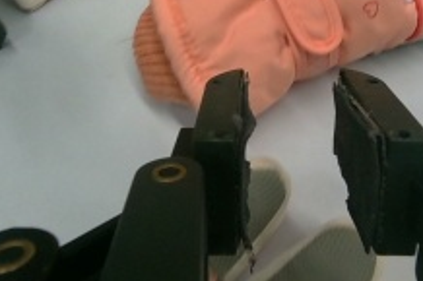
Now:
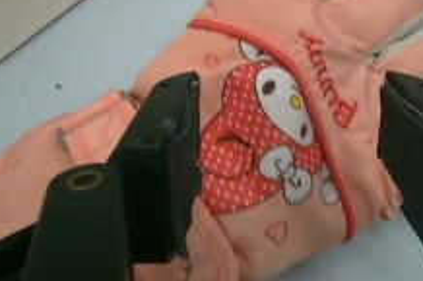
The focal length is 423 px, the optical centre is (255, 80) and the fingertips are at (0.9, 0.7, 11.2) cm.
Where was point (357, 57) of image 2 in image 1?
out of view
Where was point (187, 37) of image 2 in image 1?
out of view
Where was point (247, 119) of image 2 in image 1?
out of view
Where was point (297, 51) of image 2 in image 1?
out of view
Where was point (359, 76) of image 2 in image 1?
out of view
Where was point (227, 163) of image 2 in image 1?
out of view
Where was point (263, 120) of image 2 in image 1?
out of view
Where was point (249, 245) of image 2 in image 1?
[351, 14]
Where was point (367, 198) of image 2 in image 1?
out of view
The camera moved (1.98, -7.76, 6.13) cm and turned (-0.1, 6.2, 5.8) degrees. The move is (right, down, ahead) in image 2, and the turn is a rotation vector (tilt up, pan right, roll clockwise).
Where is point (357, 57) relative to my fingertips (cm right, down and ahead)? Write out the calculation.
Match in image 1: out of view, so can't triangulate
Estimated depth ≈ 14.4 cm
Right of the camera = (x - centre x) * depth / focal length = (357 - 255) * 14.4 / 423 = 3.5 cm
Down from the camera = (y - centre y) * depth / focal length = (57 - 80) * 14.4 / 423 = -0.8 cm
From the fingertips = (right, down, depth) - fingertips = (3.5, -0.8, 14.4) - (0.9, 0.7, 11.2) = (2.6, -1.5, 3.2) cm
If I closed now, would that point be between the fingertips? no
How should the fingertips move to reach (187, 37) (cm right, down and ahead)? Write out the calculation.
Match in image 1: out of view, so can't triangulate
Estimated depth ≈ 13.7 cm
Right of the camera = (x - centre x) * depth / focal length = (187 - 255) * 13.7 / 423 = -2.2 cm
Down from the camera = (y - centre y) * depth / focal length = (37 - 80) * 13.7 / 423 = -1.4 cm
From the fingertips = (right, down, depth) - fingertips = (-2.2, -1.4, 13.7) - (0.9, 0.7, 11.2) = (-3.1, -2.1, 2.5) cm
If I closed now, would that point be between the fingertips? no
